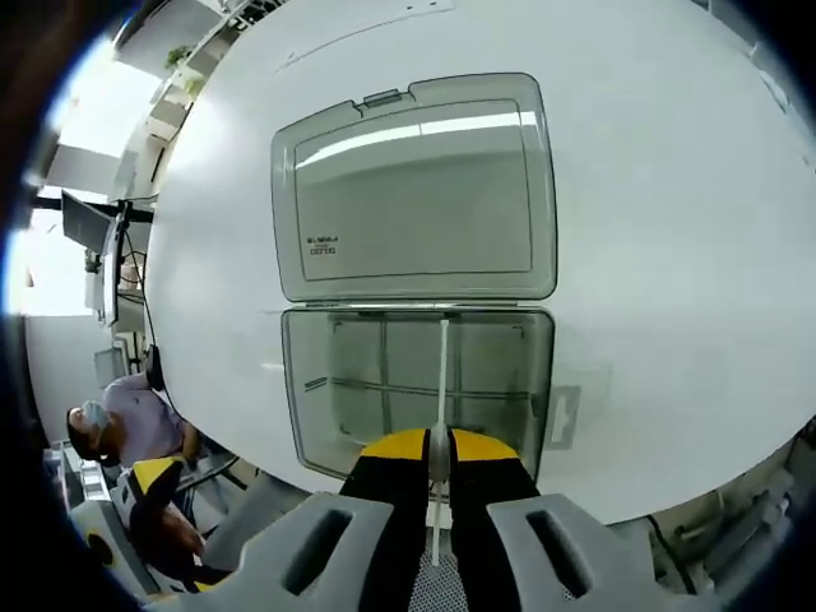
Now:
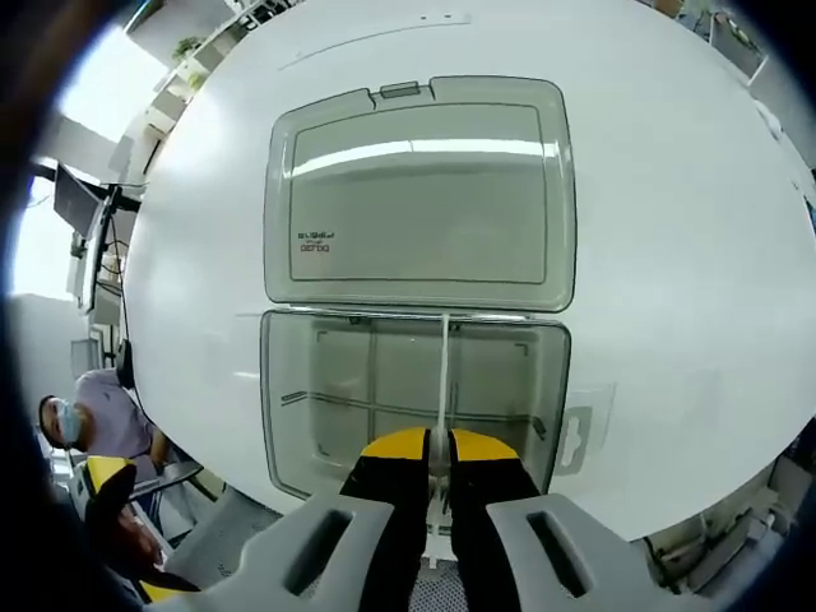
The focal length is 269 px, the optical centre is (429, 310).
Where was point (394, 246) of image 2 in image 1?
[392, 245]
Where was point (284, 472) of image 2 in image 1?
[311, 452]
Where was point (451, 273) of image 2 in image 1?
[445, 266]
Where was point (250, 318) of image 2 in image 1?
[270, 314]
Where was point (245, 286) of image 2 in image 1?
[264, 285]
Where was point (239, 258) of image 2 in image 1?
[255, 259]
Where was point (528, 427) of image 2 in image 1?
[527, 404]
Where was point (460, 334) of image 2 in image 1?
[460, 320]
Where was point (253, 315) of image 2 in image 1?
[272, 312]
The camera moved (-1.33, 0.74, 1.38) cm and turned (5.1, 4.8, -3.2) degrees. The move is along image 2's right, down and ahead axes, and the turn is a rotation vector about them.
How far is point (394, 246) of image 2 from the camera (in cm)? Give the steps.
In image 1: (392, 245)
Lens distortion: small
Without the rotation = (392, 245) rotated by (-5.1, -4.8, 3.2) degrees = (373, 267)
Parallax in x = 373 - 394 = -21 px
Pixels from centre = 373 - 429 = -56 px
Depth = (focal length * move right - pixels from centre * move ahead) / parallax = (269 * (-1.33) - (-56) * 1.38) / (-21) = (-357.77 - (-77.28)) / (-21) = -280.49 / (-21) = 13.4 cm
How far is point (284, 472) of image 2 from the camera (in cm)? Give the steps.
In image 1: (311, 452)
Lens distortion: too large to triangulate
Estimated depth ~ 13.1 cm
